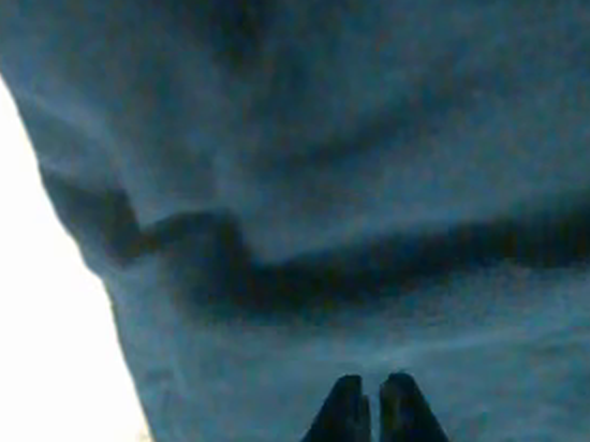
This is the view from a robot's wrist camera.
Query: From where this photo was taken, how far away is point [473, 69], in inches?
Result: 5.3 inches
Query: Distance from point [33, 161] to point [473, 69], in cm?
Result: 11.1 centimeters
